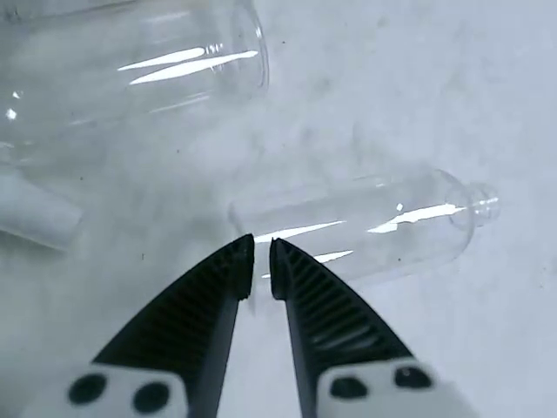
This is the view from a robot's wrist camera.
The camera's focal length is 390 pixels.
Comparing how far the point at (449, 326) and the point at (78, 42) are from the camera, the nearer is the point at (78, 42).
The camera sees the point at (68, 365) at a depth of 17 centimetres.
Relative to the camera, the point at (469, 275) is deeper than the point at (44, 205) by 7 centimetres.
As the crow flies, the point at (449, 326) to the point at (78, 42) is 24 centimetres.
